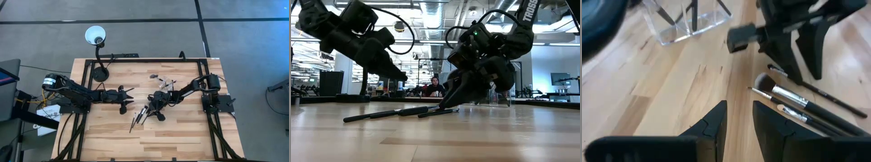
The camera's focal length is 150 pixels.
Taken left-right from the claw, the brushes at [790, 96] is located 7.4cm right.
